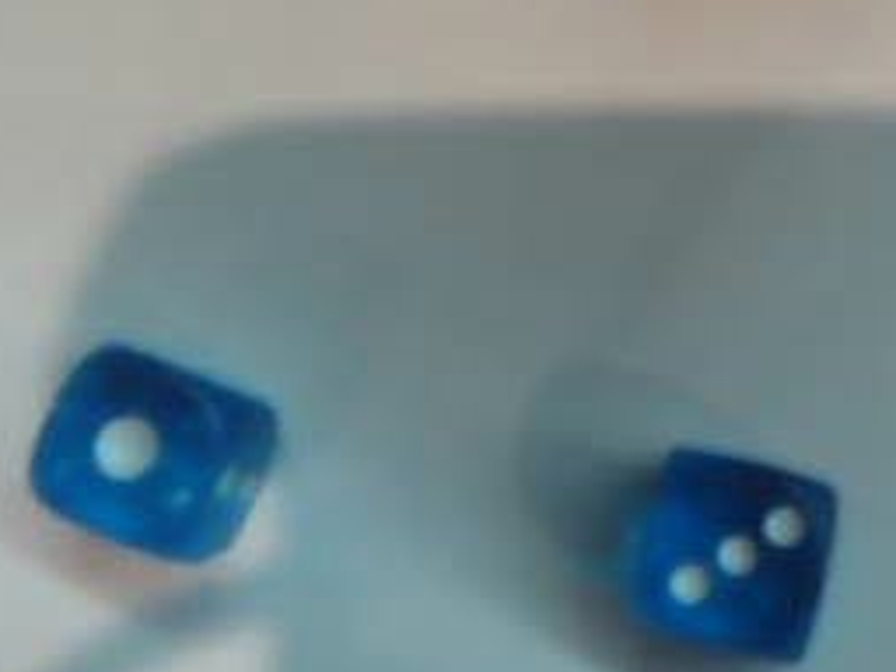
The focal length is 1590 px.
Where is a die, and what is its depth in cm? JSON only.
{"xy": [152, 453], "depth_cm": 10.2}
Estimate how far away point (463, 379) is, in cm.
11.4
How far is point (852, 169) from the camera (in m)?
0.117
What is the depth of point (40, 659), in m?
0.111
